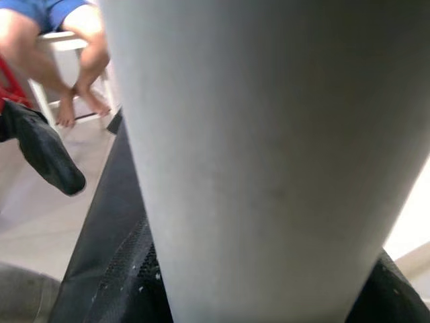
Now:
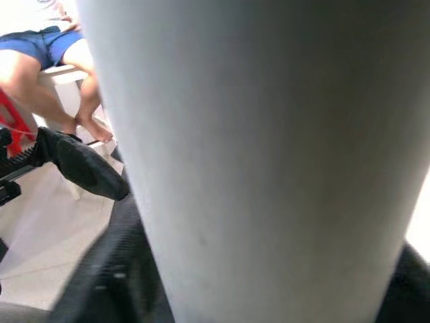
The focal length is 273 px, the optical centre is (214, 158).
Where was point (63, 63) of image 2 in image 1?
[63, 29]
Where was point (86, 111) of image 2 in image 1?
[84, 82]
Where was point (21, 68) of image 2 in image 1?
[18, 30]
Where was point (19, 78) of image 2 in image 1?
[16, 41]
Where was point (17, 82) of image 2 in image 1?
[14, 45]
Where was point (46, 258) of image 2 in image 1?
[37, 226]
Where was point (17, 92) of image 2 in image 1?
[14, 56]
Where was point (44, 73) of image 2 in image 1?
[43, 38]
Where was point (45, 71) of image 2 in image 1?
[43, 36]
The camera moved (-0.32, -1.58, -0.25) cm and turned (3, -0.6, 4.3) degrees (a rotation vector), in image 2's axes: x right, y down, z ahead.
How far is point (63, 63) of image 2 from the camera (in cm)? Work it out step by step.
Match in image 1: (63, 29)
Lens distortion: small
Without the rotation = (63, 29) rotated by (-3, 0.6, -4.3) degrees = (61, 58)
Shift in y = 58 - 63 = -5 px, too small to triangulate
Depth ~ 98.7 cm
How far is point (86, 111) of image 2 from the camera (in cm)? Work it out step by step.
Match in image 1: (84, 82)
Lens distortion: small
Without the rotation = (84, 82) rotated by (-3, 0.6, -4.3) degrees = (84, 107)
Shift in y = 107 - 111 = -4 px, too small to triangulate
Depth ~ 104.3 cm
